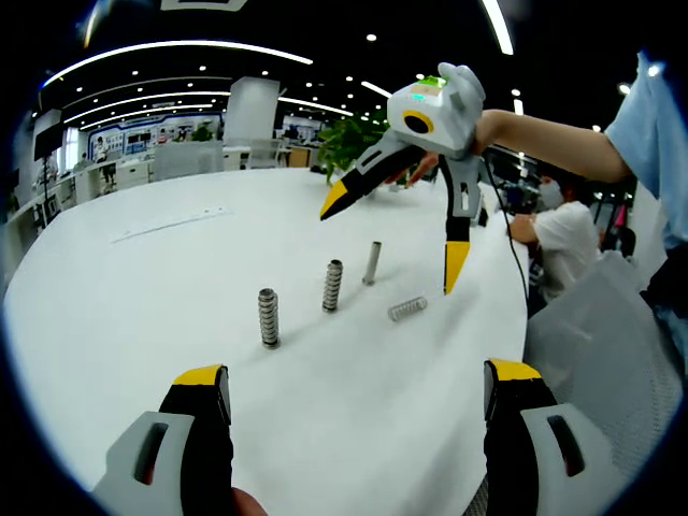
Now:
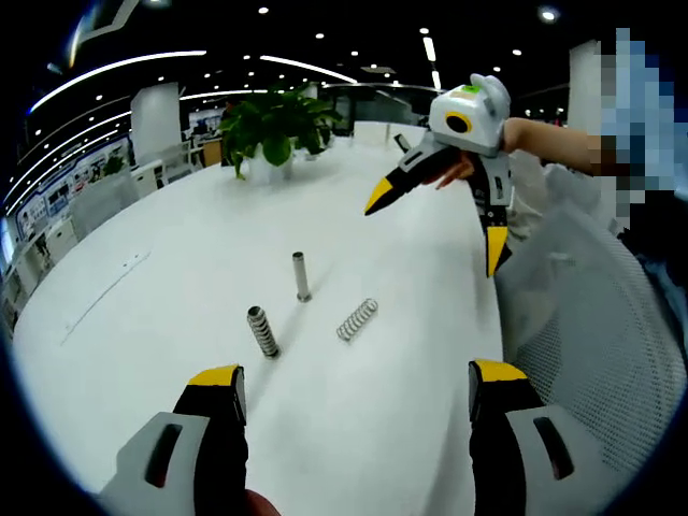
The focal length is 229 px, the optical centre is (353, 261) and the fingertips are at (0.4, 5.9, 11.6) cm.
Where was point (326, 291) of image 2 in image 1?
[387, 284]
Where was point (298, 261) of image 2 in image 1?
[375, 248]
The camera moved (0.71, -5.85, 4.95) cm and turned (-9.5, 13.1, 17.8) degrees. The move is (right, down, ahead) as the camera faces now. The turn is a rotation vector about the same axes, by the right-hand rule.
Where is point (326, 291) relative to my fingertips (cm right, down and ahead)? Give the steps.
Same point in image 1: (387, 284)
Lens distortion: small
Corrected for the turn = (387, 284) rotated by (9.5, -13.1, -17.8) degrees = (335, 243)
Shift in y = 243 − 291 = -48 px
Pixels from centre = 243 − 261 = -18 px
Depth = (focal length × move down − pixels from centre × move ahead) ÷ shift = (229 × (-5.85) − (-18) × 4.95) ÷ (-48) = (-1339.65 − (-89.1)) ÷ (-48) = -1250.55 ÷ (-48) = 26.1 cm
Right of the camera = (x − centre x) × depth ÷ focal length = (326 − 353) × 26.1 ÷ 229 = -3.1 cm
Down from the camera = (y − centre y) × depth ÷ focal length = (291 − 261) × 26.1 ÷ 229 = 3.4 cm
From the fingertips = (right, down, depth) − fingertips = (-3.1, 3.4, 26.1) − (0.4, 5.9, 11.6) = (-3.5, -2.5, 14.5) cm
Would the fingertips close on that exact spot? no
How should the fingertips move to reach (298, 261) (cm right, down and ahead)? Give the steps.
Same point in image 1: (375, 248)
Lens distortion: small
Corrected for the turn = (375, 248) rotated by (9.5, -13.1, -17.8) degrees = (312, 211)
Shift in y = 211 − 261 = -50 px
Pixels from centre = 211 − 261 = -50 px
Depth = (focal length × move down − pixels from centre × move ahead) ÷ shift = (229 × (-5.85) − (-50) × 4.95) ÷ (-50) = (-1339.65 − (-247.5)) ÷ (-50) = -1092.15 ÷ (-50) = 21.8 cm
Right of the camera ≈ -5.4 cm
Down from the camera ≈ 0.0 cm
From the fingertips = (right, down, depth) − fingertips = (-5.4, 0.0, 21.8) − (0.4, 5.9, 11.6) = (-5.8, -5.9, 10.2) cm
Would the fingertips close on that exact spot? no
